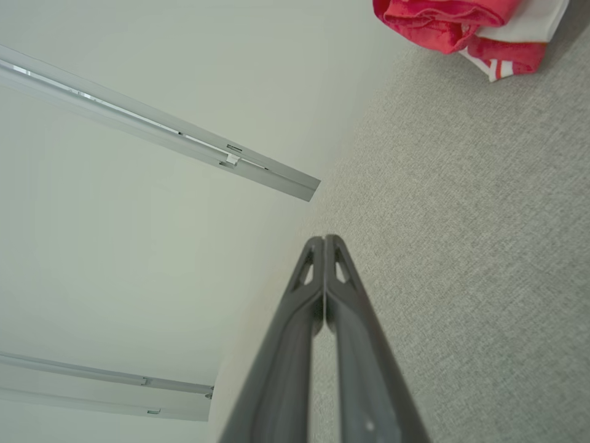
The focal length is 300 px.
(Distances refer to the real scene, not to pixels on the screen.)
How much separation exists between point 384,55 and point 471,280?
0.61m

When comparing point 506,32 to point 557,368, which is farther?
point 506,32

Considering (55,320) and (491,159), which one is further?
(55,320)

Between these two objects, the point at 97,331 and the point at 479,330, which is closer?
the point at 479,330

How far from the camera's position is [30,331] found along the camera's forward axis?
1061mm

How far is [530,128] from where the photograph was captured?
153 millimetres

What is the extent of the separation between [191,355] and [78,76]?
983 mm

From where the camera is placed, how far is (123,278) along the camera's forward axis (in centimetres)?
94.7

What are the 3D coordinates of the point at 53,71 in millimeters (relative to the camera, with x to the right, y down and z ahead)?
(-494, -307, 621)

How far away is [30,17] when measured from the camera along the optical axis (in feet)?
1.86

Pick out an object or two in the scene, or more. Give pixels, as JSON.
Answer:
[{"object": "garment", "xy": [461, 24]}]

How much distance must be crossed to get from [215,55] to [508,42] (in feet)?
1.93

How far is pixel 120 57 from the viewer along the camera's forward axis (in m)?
0.61

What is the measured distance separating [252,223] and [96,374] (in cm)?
95.4

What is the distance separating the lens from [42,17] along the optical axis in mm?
568

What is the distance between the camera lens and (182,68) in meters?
0.63

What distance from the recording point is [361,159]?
329 millimetres

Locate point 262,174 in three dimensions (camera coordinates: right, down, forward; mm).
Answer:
(-83, -119, 774)
